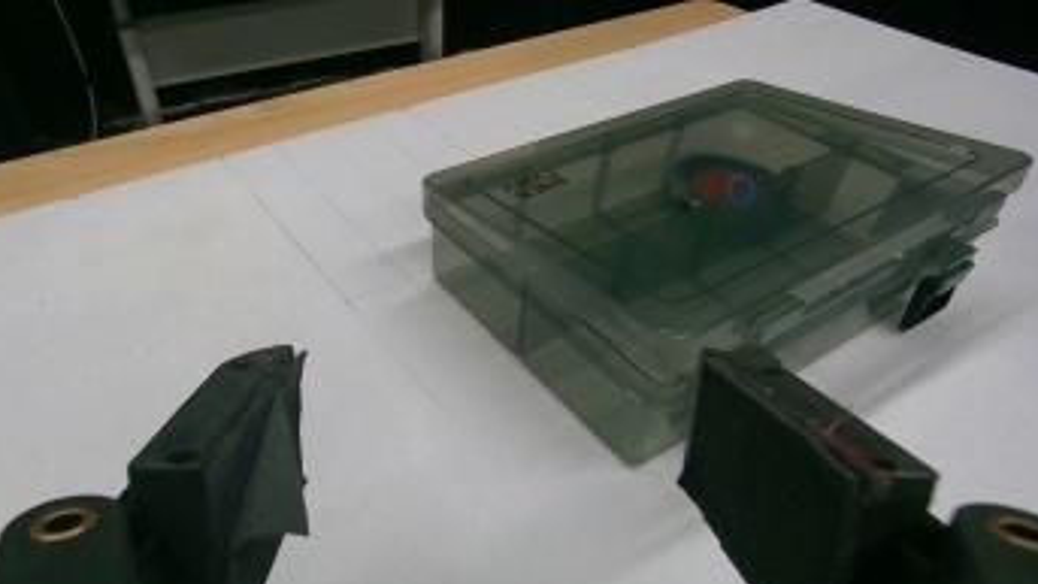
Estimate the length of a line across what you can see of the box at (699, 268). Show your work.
True size ≈ 21.5 cm
Edges: (490, 332), (1024, 171)
Size in the image = √((1024 - 490)² + (332 - 171)²) = 558 px
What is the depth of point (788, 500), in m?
0.078
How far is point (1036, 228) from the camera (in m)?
0.326
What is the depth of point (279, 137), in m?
0.427
